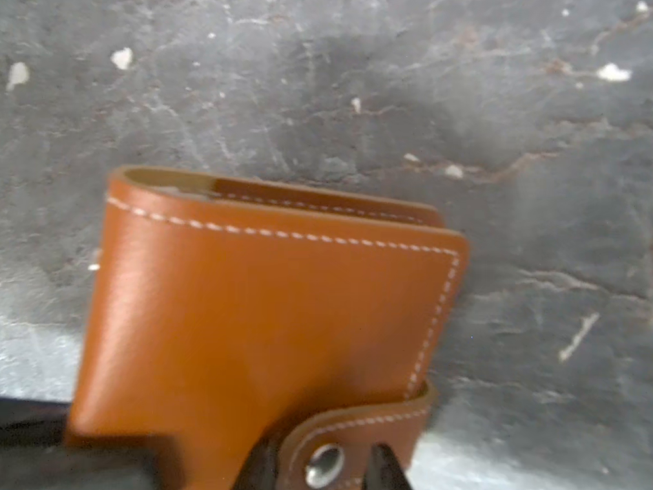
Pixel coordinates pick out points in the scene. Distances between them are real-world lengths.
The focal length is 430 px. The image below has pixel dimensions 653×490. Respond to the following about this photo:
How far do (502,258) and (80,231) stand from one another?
147 millimetres

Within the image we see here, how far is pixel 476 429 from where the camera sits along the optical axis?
12.4 centimetres

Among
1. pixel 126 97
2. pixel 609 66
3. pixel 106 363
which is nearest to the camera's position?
pixel 106 363

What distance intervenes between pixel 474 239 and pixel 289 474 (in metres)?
0.069

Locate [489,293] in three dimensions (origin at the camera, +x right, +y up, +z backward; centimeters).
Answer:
(4.3, -1.2, -11.6)

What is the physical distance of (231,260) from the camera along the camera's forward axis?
0.076 m

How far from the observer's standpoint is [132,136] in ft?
0.484

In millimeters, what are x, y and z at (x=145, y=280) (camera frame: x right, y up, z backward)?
(-30, -5, -73)

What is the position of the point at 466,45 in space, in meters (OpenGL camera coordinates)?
(0.035, 0.047, -0.107)

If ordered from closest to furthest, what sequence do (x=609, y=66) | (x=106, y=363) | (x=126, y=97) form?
(x=106, y=363) → (x=609, y=66) → (x=126, y=97)

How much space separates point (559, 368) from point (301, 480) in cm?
7.0

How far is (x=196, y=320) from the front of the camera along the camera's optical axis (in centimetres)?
7.8

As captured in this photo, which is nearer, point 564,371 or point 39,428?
point 39,428

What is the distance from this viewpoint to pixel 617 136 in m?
0.100

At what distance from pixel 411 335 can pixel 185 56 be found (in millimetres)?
105

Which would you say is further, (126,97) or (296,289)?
(126,97)

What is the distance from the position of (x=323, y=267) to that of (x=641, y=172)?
0.077 meters

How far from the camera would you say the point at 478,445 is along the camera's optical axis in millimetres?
124

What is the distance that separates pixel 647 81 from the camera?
9.6cm

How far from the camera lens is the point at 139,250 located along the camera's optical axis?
0.071 m

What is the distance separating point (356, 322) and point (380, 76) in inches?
2.49

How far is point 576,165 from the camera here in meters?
0.104
